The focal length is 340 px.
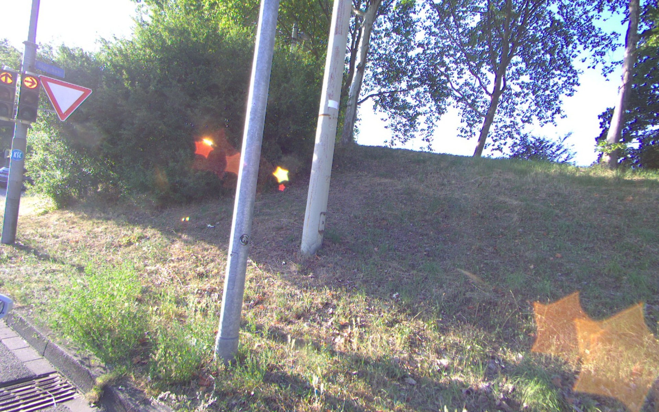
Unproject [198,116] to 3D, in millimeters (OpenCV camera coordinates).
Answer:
(-3404, -2447, 8703)

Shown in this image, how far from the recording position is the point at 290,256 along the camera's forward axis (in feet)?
18.6

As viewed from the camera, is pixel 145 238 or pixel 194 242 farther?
pixel 145 238

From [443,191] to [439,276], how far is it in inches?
183

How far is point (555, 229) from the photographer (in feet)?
21.8

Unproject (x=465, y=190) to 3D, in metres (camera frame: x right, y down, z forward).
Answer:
(3.55, -0.63, 8.96)

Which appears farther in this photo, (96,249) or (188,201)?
(188,201)

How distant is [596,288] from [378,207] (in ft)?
14.5

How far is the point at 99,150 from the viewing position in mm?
9507

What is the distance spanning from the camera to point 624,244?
19.5 ft

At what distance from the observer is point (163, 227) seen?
24.5 ft

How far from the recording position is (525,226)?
684cm

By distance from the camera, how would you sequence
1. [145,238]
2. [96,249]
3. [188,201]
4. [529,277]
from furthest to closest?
[188,201], [145,238], [96,249], [529,277]

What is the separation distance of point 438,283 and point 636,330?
2097mm

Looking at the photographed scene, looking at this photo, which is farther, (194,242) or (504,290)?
(194,242)

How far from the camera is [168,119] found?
28.3 feet

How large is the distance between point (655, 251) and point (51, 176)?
14348 millimetres

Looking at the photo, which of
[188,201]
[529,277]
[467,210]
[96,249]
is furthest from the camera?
[188,201]

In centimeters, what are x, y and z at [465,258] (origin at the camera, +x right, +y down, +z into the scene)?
(221, 67, 556)

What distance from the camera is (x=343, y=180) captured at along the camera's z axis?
33.6ft

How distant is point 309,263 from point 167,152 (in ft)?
19.5

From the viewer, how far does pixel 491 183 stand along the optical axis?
924 centimetres

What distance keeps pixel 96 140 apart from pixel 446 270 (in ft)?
30.4
